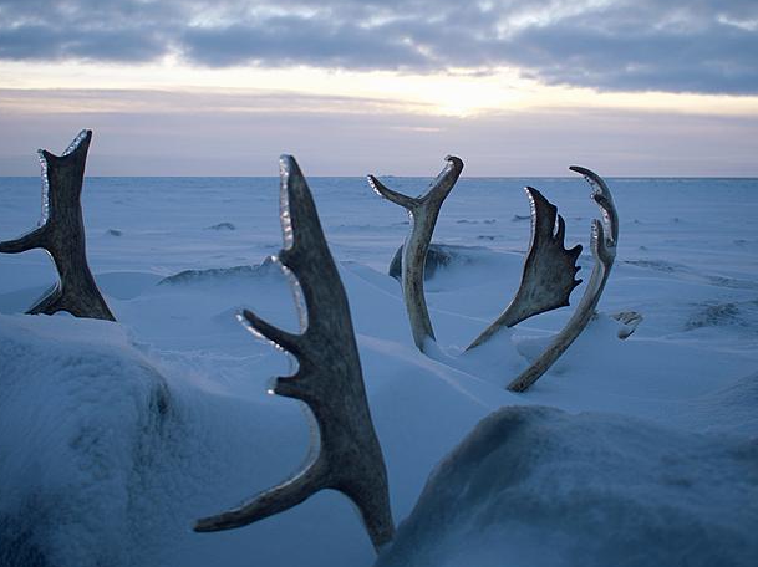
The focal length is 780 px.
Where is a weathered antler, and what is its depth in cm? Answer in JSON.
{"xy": [319, 379], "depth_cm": 106.5}
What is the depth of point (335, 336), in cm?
109.7
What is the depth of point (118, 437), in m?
1.090
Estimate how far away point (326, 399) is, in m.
1.071
